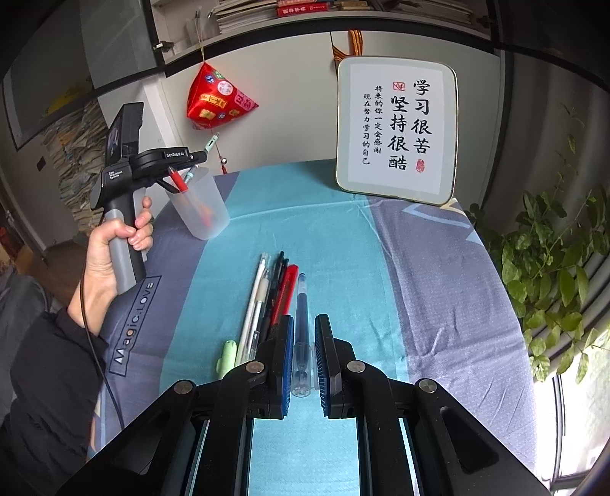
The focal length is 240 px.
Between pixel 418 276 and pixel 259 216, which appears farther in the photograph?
pixel 259 216

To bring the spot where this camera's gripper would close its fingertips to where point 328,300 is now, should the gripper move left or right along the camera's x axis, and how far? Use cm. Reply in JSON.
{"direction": "right", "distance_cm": 2.5}

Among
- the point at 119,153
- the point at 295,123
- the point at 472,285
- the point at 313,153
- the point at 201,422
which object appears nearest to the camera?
the point at 201,422

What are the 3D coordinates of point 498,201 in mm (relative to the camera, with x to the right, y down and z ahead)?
(743, -225, 643)

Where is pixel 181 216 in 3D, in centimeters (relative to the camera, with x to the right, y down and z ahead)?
(-18.6, -6.8, 32.3)

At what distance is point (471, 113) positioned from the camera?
0.473m

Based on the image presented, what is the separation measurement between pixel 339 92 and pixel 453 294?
1.108 ft

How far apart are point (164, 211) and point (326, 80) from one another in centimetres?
52.3

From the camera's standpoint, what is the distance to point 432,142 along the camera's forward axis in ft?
0.923

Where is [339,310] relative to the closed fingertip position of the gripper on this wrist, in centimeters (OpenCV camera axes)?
(3.6, 1.4, 10.5)

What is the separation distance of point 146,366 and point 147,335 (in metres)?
0.044

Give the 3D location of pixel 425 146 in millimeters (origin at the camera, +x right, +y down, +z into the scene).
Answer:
(184, -172, 289)

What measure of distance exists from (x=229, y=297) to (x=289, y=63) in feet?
1.953

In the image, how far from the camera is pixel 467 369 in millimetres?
162

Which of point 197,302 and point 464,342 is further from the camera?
point 197,302

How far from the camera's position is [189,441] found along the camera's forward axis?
45mm

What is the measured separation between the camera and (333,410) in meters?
0.064

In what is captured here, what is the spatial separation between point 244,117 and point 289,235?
489 millimetres

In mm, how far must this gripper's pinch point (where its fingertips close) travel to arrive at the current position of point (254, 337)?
109

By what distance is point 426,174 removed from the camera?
1.002ft

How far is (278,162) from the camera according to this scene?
0.696 m

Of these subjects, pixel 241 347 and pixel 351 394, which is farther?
pixel 241 347

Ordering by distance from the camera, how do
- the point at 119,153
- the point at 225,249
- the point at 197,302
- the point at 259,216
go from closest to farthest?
the point at 119,153 < the point at 197,302 < the point at 225,249 < the point at 259,216

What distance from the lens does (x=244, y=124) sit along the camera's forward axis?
1.969 feet

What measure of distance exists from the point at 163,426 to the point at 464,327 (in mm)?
253

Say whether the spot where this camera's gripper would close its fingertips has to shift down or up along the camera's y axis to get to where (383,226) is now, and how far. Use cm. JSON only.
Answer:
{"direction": "up", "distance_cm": 8.4}

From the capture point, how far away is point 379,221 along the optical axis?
313mm
